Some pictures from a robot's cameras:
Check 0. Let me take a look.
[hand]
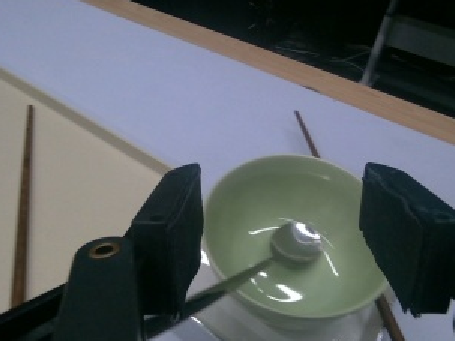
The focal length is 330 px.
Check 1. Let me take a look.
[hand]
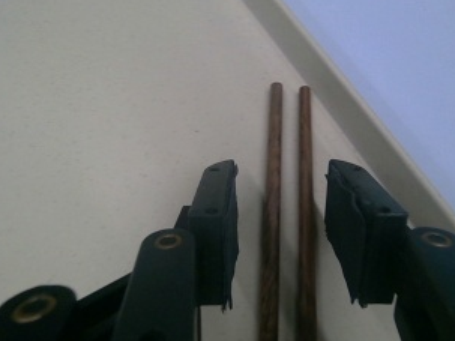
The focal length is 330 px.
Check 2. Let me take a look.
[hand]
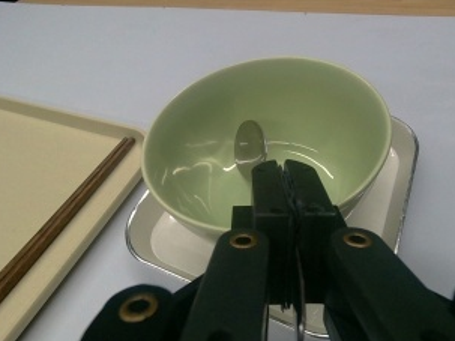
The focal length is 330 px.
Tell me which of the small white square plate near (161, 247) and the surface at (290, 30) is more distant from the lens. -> surface at (290, 30)
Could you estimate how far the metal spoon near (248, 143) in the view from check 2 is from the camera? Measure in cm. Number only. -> 20.1
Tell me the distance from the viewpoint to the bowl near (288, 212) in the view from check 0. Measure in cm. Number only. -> 25.9
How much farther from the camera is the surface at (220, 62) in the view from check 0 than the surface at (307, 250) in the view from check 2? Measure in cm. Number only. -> 39.1
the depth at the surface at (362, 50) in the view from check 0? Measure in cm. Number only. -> 182.2
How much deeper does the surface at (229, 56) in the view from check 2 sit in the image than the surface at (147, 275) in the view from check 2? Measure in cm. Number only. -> 13.6
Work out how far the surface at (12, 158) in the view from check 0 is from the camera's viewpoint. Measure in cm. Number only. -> 32.2
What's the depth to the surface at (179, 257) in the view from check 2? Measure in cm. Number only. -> 20.1
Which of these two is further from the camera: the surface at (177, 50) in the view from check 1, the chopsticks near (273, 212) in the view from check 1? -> surface at (177, 50) in the view from check 1
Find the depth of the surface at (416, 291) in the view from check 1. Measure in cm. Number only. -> 5.9
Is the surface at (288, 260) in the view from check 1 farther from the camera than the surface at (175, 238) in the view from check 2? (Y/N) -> N.
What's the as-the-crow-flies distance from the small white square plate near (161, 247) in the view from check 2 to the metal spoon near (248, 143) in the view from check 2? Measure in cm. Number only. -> 8.4
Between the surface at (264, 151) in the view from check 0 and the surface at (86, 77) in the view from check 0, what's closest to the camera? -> surface at (264, 151) in the view from check 0
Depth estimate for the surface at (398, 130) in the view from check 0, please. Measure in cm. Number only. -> 37.8
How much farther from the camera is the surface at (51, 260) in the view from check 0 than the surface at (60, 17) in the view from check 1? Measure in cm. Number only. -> 10.7
